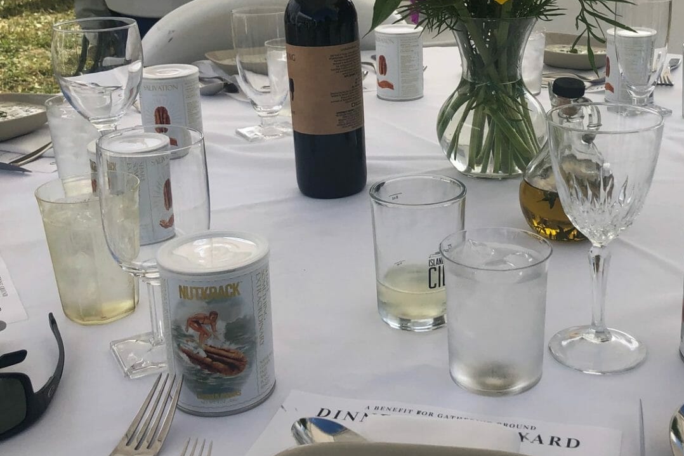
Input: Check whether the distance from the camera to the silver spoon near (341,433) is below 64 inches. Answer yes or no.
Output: yes
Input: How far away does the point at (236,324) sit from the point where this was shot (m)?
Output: roughly 0.75 meters
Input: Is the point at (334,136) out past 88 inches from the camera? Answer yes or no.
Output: no
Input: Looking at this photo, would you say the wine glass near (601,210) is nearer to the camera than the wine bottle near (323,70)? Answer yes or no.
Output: yes
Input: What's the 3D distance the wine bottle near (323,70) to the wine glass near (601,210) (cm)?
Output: roughly 33 centimeters
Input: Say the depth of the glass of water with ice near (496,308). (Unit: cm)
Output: roughly 76 centimeters
